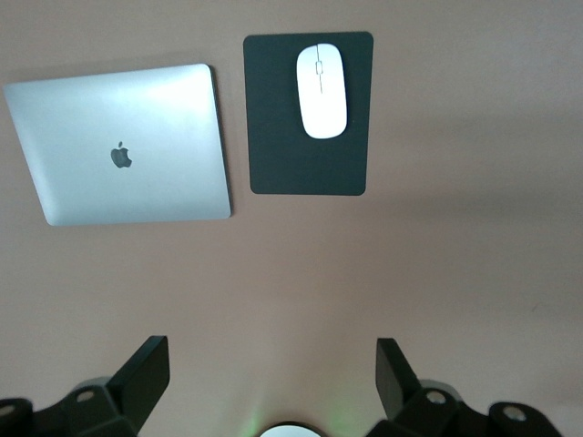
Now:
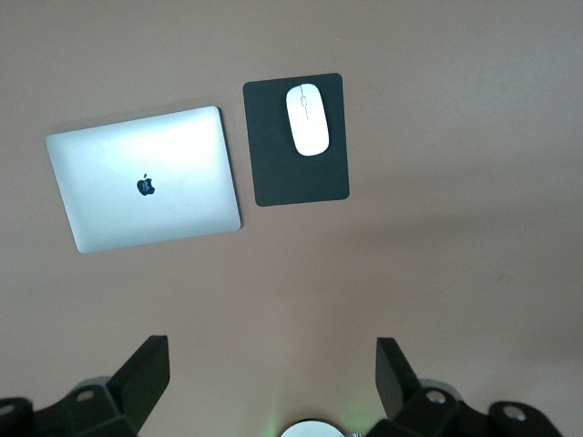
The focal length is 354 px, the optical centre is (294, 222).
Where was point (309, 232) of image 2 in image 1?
[311, 230]
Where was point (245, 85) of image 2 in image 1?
[247, 38]
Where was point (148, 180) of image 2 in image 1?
[124, 150]
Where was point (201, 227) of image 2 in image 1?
[185, 211]
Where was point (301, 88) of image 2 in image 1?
[317, 50]
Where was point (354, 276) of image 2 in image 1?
[360, 285]
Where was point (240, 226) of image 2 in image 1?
[231, 214]
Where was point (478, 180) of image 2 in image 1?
[531, 189]
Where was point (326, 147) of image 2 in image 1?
[342, 129]
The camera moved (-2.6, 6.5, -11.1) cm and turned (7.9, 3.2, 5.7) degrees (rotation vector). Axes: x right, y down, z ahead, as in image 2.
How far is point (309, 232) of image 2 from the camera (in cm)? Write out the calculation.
Same point in image 1: (311, 230)
Lens distortion: small
Without the rotation = (311, 230) rotated by (-7.9, -3.2, -5.7) degrees = (294, 278)
Shift in y = 278 - 232 = 46 px
Pixels from centre = 278 - 222 = 56 px
Depth = (focal length × move down - pixels from centre × move ahead) / shift = (354 × 6.5 - 56 × (-11.1)) / 46 = (2301 - (-621.6)) / 46 = 2922.6 / 46 = 63.5 cm
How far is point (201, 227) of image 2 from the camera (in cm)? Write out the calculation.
Same point in image 1: (185, 211)
Lens distortion: small
Without the rotation = (185, 211) rotated by (-7.9, -3.2, -5.7) degrees = (164, 272)
Shift in y = 272 - 227 = 45 px
Pixels from centre = 272 - 222 = 50 px
Depth = (focal length × move down - pixels from centre × move ahead) / shift = (354 × 6.5 - 50 × (-11.1)) / 45 = (2301 - (-555)) / 45 = 2856 / 45 = 63.5 cm
